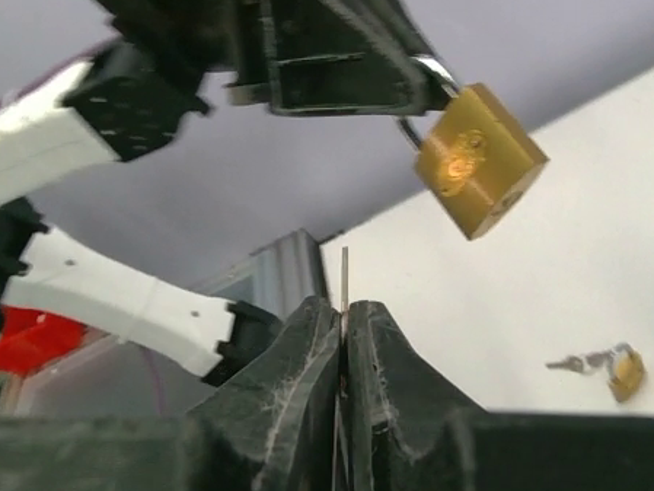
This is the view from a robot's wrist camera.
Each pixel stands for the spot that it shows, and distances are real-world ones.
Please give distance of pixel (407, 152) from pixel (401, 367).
About 30.7 inches
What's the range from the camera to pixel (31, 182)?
About 17.6 inches
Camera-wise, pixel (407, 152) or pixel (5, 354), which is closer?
Pixel (407, 152)
